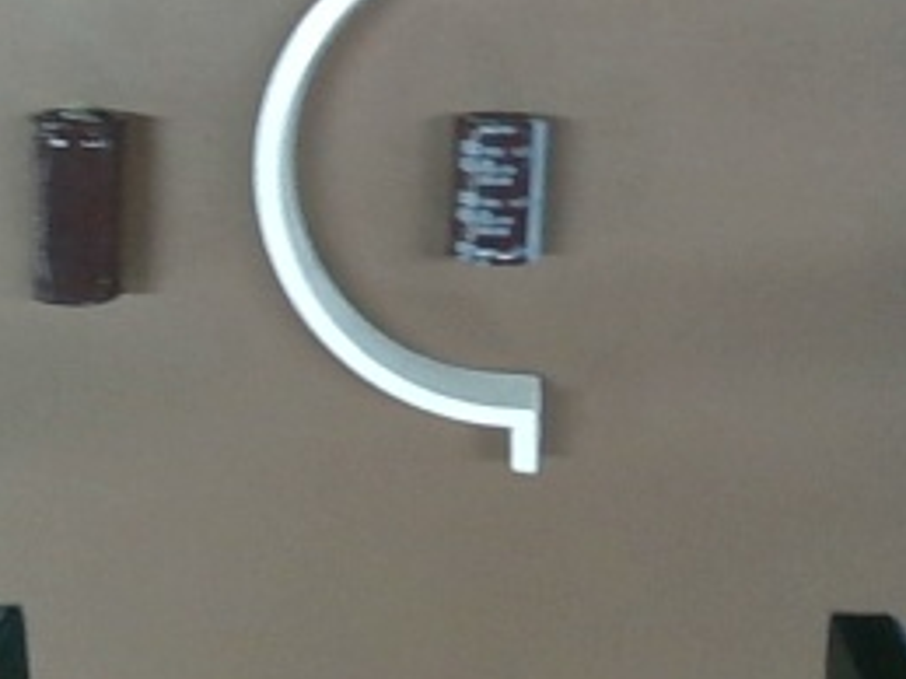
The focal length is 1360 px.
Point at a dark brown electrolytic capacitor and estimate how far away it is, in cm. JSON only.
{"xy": [75, 141], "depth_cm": 43.6}
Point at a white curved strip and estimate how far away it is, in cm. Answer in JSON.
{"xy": [466, 393], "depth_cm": 45.3}
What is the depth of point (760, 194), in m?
0.46
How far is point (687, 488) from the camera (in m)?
0.48
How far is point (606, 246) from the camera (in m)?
0.46
